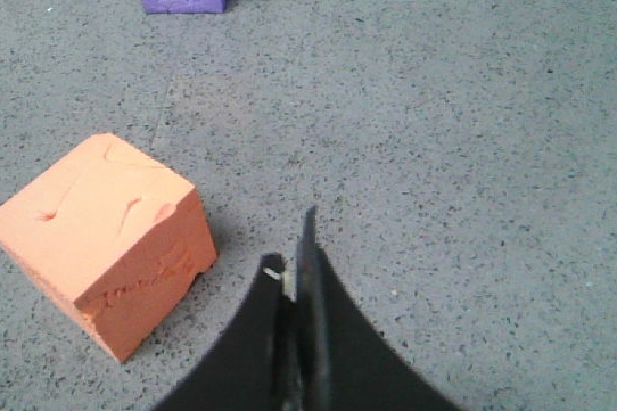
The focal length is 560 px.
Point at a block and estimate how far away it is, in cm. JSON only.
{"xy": [107, 231], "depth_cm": 21.7}
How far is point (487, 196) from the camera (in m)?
0.288
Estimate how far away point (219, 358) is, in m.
0.077
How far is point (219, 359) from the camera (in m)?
0.076
